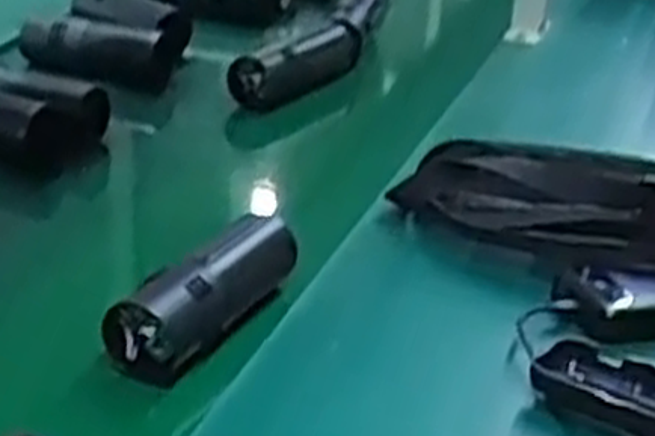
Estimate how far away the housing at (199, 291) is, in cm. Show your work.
Endpoints: (115, 366), (287, 224)
True size: about 15.3 cm
Size in the image = sqrt((287 - 115)^2 + (366 - 224)^2) = 223 px
Focal length: about 1170 px
Depth = focal length * true size / size in the image = 1170 * 15.3 / 223 = 80.3 cm
